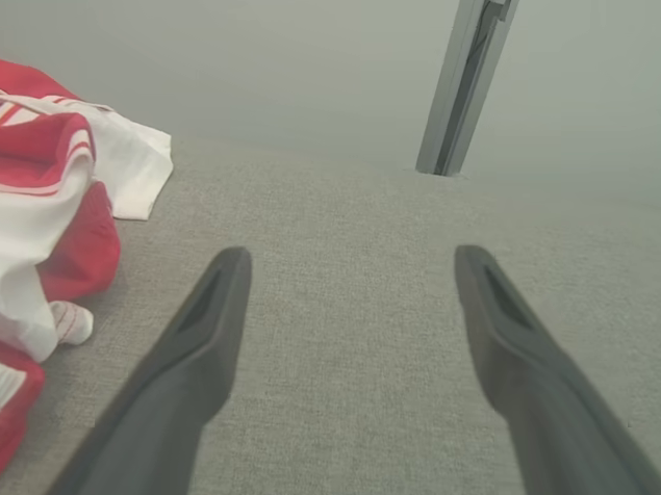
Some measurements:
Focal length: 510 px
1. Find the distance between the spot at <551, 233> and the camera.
15.2in
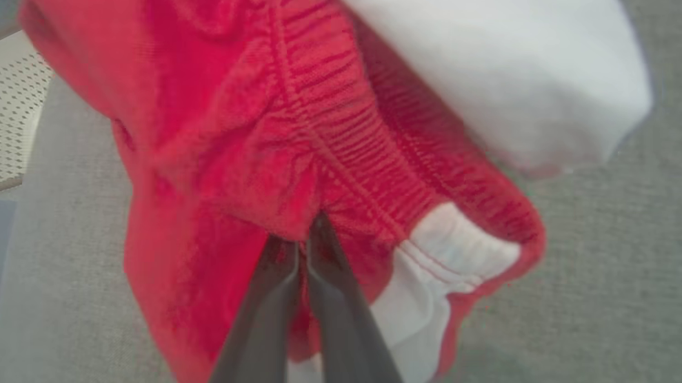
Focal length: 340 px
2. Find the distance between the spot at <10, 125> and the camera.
21.0in
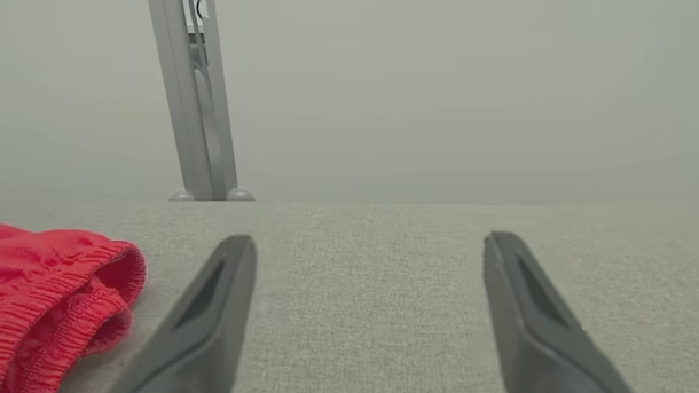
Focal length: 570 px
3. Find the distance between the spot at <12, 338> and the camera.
9.1in
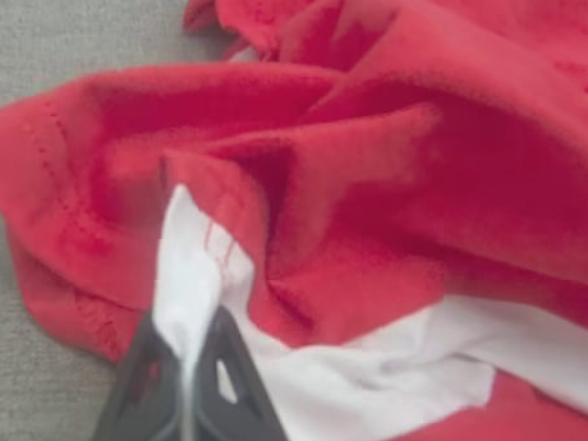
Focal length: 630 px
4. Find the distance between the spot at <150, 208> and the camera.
4.9in
